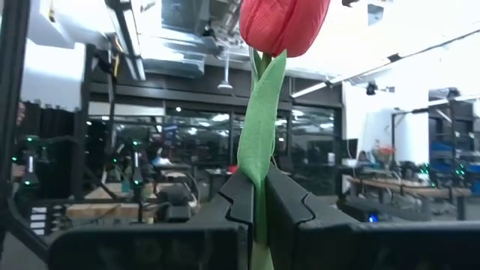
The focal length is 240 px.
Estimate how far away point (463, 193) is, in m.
2.637
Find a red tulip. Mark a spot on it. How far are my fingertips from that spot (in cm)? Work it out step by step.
Where the fingertips would meet: pixel (262, 174), depth ≈ 10.9 cm
Red tulip: pixel (283, 22), depth ≈ 9.7 cm
Ahead = object depth - fingertip depth = 9.7 - 10.9 = -1.2 cm
Right of the fingertips ≈ 0.8 cm
Down from the fingertips ≈ -6.3 cm
Distance = √(ahead² + right² + down²) = √((-1.2)² + 0.8² + (-6.3)²) = 6.5 cm
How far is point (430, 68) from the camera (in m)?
4.524
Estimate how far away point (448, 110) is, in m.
3.257
